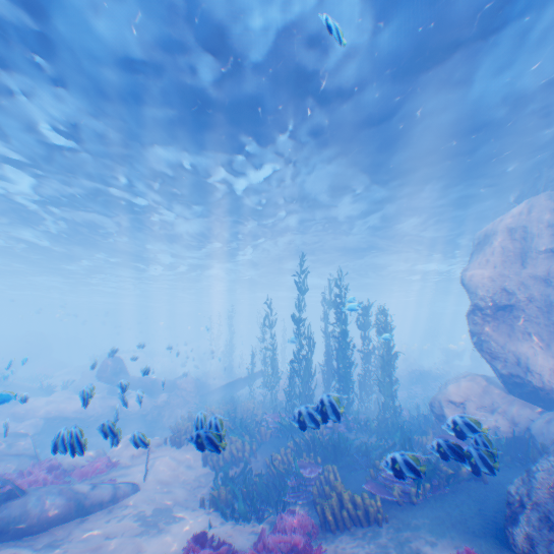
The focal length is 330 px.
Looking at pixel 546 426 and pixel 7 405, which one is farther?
pixel 7 405

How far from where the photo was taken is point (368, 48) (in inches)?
364

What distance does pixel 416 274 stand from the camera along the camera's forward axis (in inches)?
1522

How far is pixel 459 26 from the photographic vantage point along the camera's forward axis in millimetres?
8508

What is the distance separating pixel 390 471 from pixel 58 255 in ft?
120

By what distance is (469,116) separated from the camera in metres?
11.8

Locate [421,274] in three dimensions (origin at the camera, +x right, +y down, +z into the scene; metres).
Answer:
(17.49, -0.25, 38.60)

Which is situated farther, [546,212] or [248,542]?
[546,212]

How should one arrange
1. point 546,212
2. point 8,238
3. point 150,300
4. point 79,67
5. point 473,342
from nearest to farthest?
point 79,67 → point 473,342 → point 546,212 → point 8,238 → point 150,300

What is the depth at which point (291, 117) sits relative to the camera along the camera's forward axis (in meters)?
12.2

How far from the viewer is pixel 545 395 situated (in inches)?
397

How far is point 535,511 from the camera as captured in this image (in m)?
5.81

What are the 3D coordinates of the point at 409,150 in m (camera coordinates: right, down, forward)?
(5.79, -5.50, 14.02)

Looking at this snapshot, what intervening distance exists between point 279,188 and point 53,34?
1075 cm

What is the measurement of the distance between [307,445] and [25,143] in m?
16.7

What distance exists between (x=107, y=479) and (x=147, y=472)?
1.23 m

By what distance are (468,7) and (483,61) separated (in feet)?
6.69

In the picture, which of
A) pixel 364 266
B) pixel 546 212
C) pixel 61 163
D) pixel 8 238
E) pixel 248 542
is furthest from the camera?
pixel 364 266

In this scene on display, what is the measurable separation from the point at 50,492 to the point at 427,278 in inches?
1601

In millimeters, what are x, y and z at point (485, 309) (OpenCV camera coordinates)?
(7864, 1223, 11929)

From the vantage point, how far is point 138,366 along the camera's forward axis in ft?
123

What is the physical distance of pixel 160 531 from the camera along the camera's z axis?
795 cm

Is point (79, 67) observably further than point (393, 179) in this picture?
No
